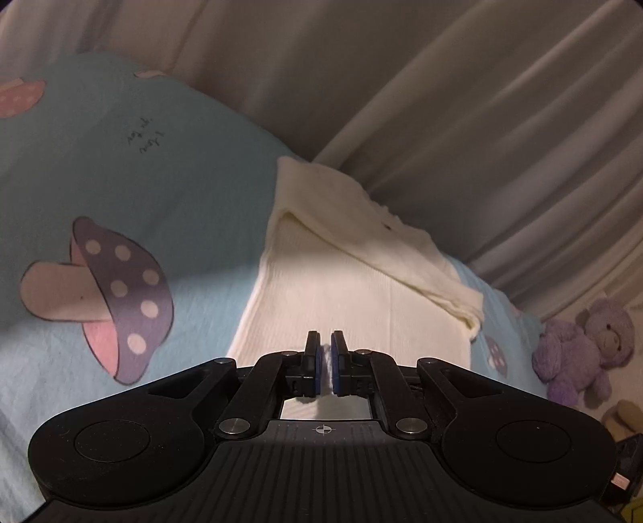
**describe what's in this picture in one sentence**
A black two-fingered gripper points at a cream cloth lying on light blue printed bedding, with a pale curtain-like fabric behind and a purple teddy bear off to the right.

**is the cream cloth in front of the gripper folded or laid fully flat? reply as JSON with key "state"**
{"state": "folded"}

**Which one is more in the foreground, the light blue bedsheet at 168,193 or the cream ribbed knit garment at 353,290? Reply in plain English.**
Looks like the light blue bedsheet.

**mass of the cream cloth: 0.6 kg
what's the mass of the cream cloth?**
0.6 kg

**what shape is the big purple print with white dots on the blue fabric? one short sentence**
It's shaped like a mushroom cap.

